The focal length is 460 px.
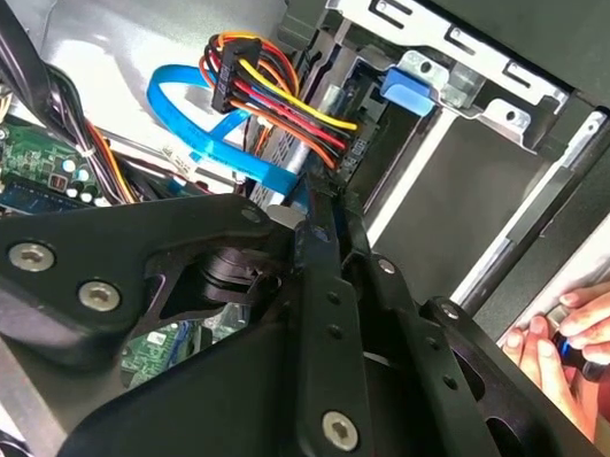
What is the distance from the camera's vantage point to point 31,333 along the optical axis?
67 millimetres

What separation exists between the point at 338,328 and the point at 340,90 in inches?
3.85

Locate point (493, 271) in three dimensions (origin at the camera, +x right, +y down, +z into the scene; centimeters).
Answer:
(7.2, 1.6, 17.5)

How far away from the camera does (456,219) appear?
22.6 centimetres

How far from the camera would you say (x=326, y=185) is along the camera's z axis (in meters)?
0.154

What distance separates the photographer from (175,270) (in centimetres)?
9.6

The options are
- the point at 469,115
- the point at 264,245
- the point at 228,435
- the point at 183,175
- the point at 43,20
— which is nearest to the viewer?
the point at 228,435

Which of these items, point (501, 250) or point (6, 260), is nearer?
point (6, 260)

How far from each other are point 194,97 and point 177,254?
22.6cm

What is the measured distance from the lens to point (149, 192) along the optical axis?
252 millimetres

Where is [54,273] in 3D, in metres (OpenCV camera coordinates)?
(-0.040, 0.007, 0.071)

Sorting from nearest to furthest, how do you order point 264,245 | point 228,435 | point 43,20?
point 228,435, point 264,245, point 43,20

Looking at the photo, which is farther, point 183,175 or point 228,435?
point 183,175

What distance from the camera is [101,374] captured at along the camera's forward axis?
0.071 m

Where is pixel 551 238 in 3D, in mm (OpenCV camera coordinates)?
(89, 4, 164)

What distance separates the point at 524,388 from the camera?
0.337ft

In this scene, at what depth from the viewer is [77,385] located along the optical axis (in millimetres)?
68

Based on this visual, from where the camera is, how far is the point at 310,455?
0.061m

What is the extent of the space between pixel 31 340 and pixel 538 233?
0.159m

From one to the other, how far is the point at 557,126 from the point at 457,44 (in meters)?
0.046

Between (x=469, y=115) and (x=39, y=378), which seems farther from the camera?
(x=469, y=115)

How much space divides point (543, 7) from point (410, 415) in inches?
4.50
